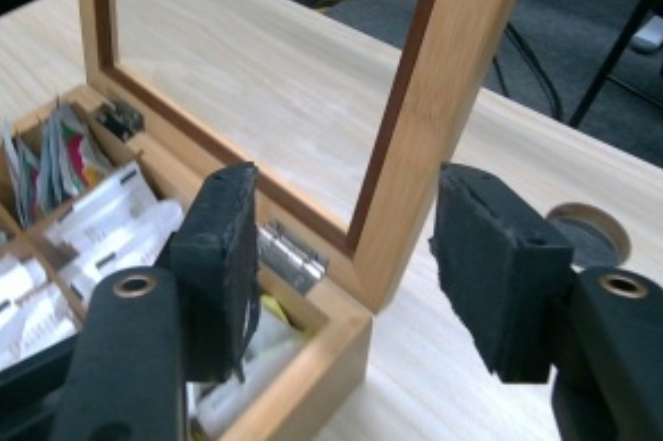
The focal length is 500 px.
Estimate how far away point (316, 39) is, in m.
0.188
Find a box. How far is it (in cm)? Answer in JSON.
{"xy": [362, 233], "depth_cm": 19.2}
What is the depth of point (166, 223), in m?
0.247
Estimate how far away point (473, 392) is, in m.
0.250
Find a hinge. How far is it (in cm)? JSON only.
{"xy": [289, 255], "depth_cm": 22.1}
